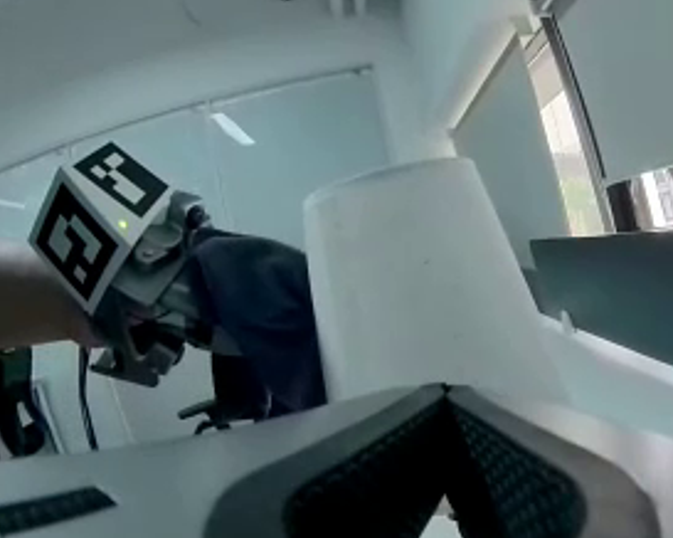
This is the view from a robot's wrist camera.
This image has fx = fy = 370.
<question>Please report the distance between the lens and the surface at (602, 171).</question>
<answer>The surface at (602, 171) appears at a camera distance of 0.90 m.</answer>
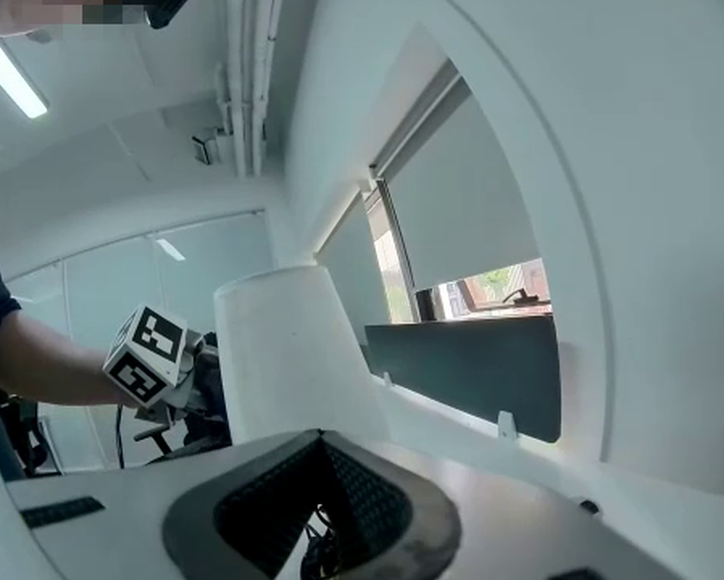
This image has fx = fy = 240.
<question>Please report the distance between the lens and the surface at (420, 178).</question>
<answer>The surface at (420, 178) appears at a camera distance of 1.00 m.</answer>
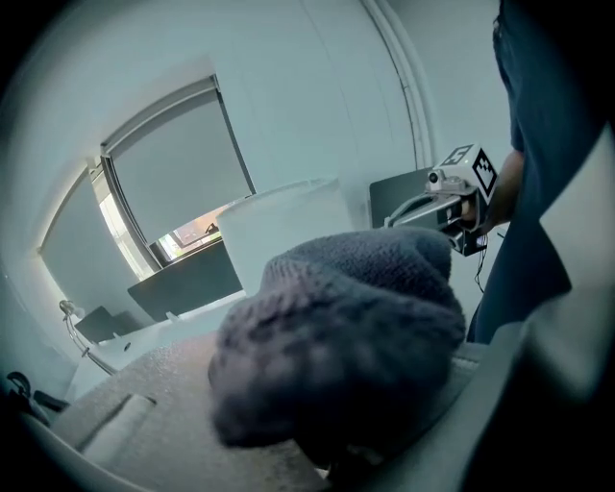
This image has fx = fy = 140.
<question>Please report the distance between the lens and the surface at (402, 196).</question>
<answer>The surface at (402, 196) appears at a camera distance of 0.78 m.</answer>
